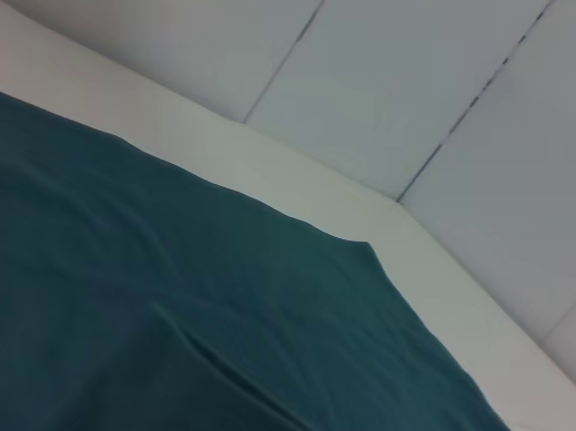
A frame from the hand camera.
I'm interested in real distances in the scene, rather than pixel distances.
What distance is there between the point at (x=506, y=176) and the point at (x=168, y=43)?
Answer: My estimate is 581 millimeters.
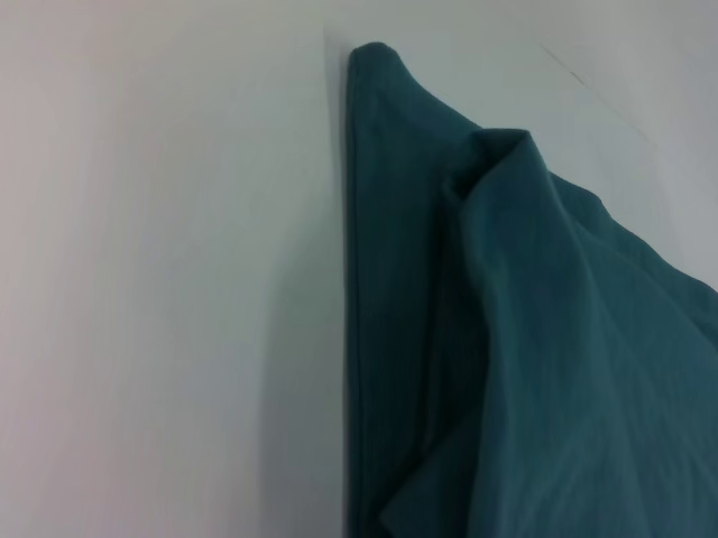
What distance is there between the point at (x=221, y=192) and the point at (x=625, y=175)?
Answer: My estimate is 334 millimeters.
